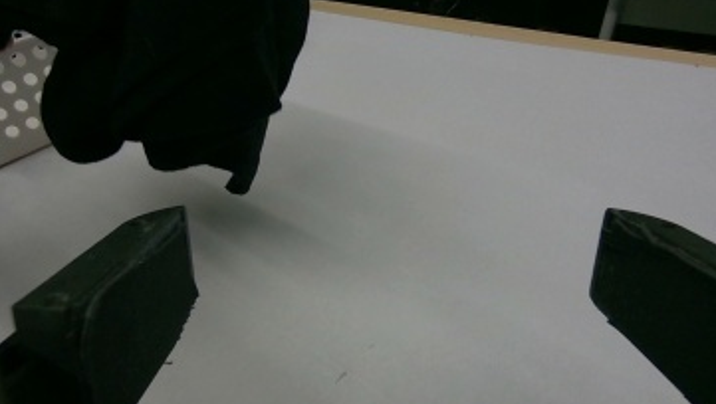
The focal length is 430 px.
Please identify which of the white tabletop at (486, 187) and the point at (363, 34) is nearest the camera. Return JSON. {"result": "white tabletop at (486, 187)"}
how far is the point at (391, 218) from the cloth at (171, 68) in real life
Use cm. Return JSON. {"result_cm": 14.4}
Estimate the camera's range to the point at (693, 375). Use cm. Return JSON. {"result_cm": 7.2}
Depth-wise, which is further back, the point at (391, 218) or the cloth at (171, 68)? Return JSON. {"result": "point at (391, 218)"}
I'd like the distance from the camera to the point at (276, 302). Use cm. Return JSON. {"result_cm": 21.5}
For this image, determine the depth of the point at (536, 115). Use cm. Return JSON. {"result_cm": 33.3}
